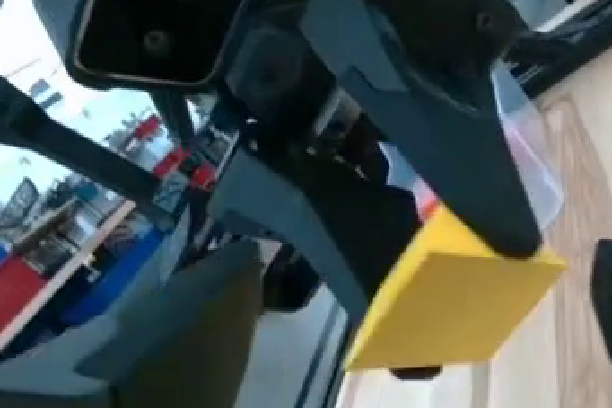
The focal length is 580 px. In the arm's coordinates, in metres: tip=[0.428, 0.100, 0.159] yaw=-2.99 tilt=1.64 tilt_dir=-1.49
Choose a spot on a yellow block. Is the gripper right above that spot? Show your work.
Yellow block: at (458, 295)
Going straight down, the gripper lands at: (437, 273)
Error right in the image ≈ 0.001 m
Error up in the image ≈ -0.001 m
Image right, in the arm's axes = (cos(yaw), sin(yaw)) = (cos(-2.99), sin(-2.99)) = (-0.989, -0.151)
Image up, in the arm's axes = (-sin(yaw), cos(yaw)) = (0.151, -0.989)
Move = error right * image right + error up * image up = 0.001 * (-0.989, -0.151) + (-0.001) * (0.151, -0.989) = (-0.001, 0.001) m
Target = tip + move = (0.428, 0.100) + (-0.001, 0.001) = (0.427, 0.101) m
Length of the move = sqrt((-0.001)^2 + 0.001^2) = 0.001 m
Lined up (within 0.02 m)? 0.001 < 0.02, so yes
